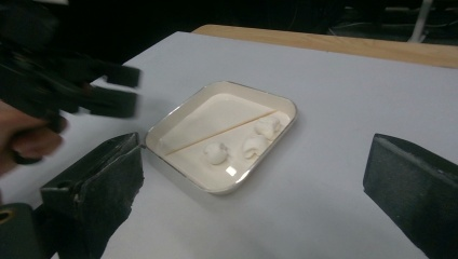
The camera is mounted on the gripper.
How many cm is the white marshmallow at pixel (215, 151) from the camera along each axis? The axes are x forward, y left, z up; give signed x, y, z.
(25.1, 1.4, -2.4)

